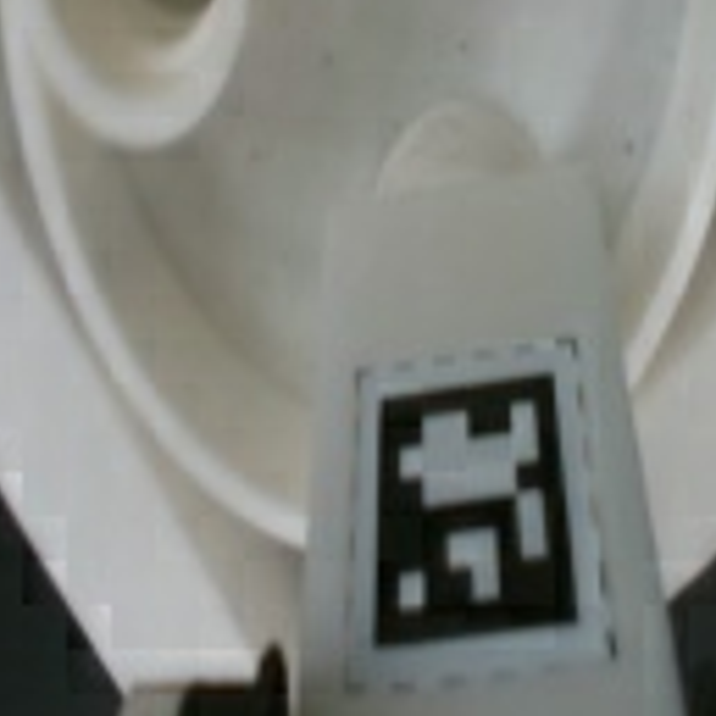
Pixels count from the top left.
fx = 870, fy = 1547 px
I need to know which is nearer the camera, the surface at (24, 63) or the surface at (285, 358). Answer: the surface at (24, 63)
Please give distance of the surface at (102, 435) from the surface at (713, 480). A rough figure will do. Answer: approx. 94 mm
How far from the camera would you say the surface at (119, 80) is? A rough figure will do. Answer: approx. 125 mm
